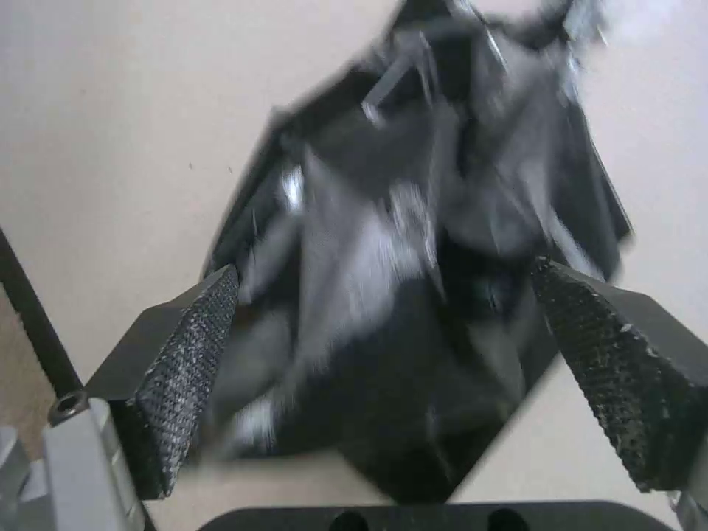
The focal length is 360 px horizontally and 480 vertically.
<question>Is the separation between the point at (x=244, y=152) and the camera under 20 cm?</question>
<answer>no</answer>
